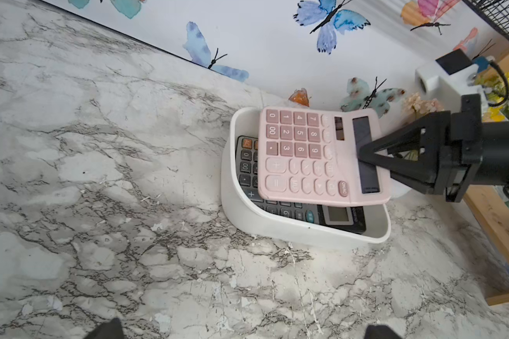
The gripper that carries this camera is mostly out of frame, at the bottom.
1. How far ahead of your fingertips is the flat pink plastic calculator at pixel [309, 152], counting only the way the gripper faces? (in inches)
Estimated 8.5in.
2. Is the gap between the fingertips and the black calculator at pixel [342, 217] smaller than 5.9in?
No
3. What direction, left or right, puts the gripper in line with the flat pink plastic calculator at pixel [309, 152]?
I'm going with right.
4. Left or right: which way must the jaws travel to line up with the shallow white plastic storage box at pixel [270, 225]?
Right, I think.
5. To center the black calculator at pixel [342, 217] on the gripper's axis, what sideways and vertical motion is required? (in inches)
It's 5.1in right and 3.7in down.
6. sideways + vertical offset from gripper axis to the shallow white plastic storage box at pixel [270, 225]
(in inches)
You'd move 1.2in right and 3.1in down.
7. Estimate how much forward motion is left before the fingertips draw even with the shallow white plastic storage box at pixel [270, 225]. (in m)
0.182m along the approach axis.
